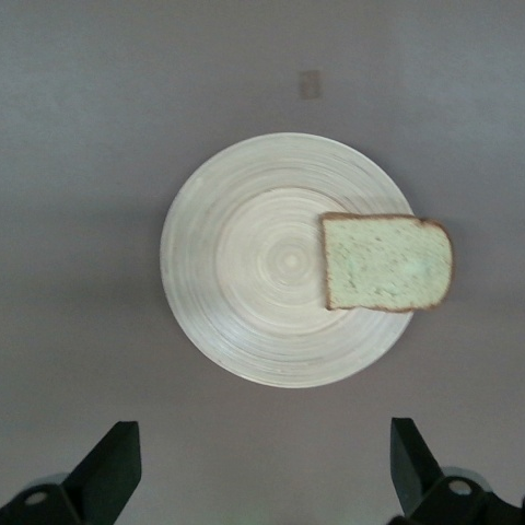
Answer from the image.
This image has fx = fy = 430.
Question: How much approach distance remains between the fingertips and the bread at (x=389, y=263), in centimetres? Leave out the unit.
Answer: 30.9

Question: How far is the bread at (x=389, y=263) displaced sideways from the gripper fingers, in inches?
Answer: 4.5 to the right

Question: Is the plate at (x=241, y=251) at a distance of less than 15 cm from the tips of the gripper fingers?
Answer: nope

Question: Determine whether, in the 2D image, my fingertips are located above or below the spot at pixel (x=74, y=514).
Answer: above

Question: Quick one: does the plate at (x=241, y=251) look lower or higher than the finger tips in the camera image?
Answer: higher

